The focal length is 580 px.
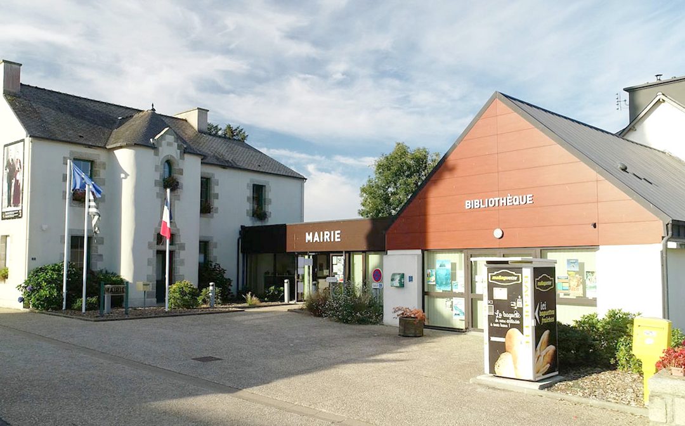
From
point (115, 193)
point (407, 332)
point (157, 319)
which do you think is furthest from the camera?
point (115, 193)

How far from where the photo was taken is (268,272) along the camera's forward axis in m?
25.5

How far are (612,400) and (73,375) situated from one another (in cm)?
787

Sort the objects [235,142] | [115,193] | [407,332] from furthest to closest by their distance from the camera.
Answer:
[235,142] → [115,193] → [407,332]

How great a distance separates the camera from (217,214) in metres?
25.6

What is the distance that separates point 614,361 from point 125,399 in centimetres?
755

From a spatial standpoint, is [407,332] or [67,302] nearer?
[407,332]

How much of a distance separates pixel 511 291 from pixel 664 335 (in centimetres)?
218

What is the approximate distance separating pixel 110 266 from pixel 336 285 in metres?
8.57

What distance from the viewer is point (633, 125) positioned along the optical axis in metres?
19.7

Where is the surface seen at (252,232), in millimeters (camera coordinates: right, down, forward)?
(-3980, 880, 25750)

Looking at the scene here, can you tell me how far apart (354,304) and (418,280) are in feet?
8.07

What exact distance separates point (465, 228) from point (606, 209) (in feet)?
11.3

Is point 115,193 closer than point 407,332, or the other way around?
point 407,332

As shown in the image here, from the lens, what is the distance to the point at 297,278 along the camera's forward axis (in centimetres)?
2336

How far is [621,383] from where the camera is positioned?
874 centimetres

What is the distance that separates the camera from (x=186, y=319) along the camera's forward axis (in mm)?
17203

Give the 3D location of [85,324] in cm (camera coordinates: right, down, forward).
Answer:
(-681, 296, 1548)

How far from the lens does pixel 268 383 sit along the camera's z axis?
8836 mm

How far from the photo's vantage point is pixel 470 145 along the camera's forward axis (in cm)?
1459

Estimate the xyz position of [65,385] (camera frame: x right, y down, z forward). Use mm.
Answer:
(-3950, 2466, 8344)

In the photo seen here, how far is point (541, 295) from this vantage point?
360 inches

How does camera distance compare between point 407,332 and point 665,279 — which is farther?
point 407,332
